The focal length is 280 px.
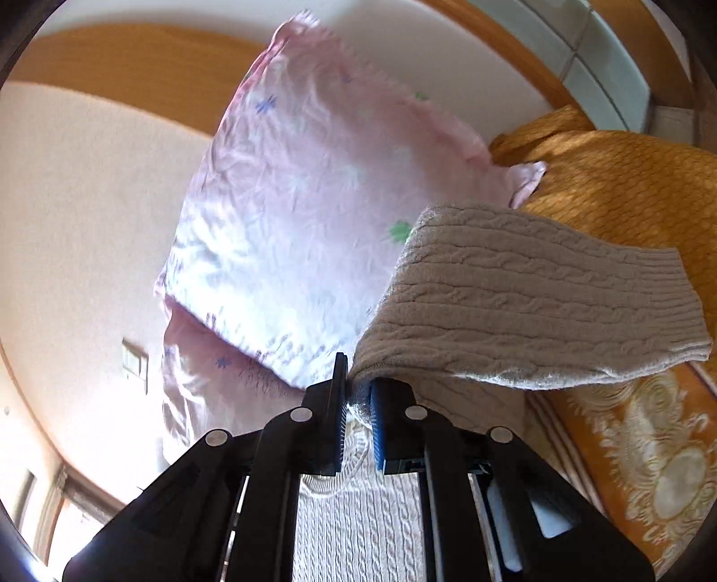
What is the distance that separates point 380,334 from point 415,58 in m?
0.355

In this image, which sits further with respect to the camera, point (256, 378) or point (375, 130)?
point (256, 378)

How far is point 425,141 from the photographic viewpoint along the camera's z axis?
0.805ft

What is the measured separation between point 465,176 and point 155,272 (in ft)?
1.498

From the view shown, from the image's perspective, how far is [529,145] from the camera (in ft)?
0.839

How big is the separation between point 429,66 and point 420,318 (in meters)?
0.349

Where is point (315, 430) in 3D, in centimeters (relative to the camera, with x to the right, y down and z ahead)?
(-1.3, 4.2, 7.5)

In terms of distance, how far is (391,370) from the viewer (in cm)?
9.7

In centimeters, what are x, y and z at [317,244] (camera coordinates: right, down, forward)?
(-3.8, -4.4, 25.6)

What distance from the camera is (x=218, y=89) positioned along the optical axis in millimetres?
251

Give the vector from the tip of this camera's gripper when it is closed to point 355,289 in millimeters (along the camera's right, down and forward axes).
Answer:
(-4, -38, 141)

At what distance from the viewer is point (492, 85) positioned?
0.277 meters

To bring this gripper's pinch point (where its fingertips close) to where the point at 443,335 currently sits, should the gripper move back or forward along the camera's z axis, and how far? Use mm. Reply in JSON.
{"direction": "back", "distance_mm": 34}

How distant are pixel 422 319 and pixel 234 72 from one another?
37.4 cm

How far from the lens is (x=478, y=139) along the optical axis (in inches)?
10.30

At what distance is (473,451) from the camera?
66 millimetres

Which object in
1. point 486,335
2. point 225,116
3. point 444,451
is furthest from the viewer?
point 225,116

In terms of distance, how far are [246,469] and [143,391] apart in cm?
65.7

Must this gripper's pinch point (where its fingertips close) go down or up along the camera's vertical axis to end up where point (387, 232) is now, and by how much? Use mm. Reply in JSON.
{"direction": "up", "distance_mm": 90}

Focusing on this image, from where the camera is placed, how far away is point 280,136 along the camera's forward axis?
0.216 metres

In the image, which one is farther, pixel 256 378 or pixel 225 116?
pixel 256 378

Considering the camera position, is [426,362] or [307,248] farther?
[307,248]

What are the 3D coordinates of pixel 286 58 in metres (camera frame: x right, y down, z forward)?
(-0.072, -0.233, 0.197)

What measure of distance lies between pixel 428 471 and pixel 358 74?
318 millimetres

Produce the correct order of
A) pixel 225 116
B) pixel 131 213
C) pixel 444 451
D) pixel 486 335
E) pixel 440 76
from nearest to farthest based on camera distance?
1. pixel 444 451
2. pixel 486 335
3. pixel 225 116
4. pixel 440 76
5. pixel 131 213

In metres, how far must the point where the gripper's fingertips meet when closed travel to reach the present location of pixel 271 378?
0.340

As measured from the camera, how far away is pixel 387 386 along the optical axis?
3.70 inches
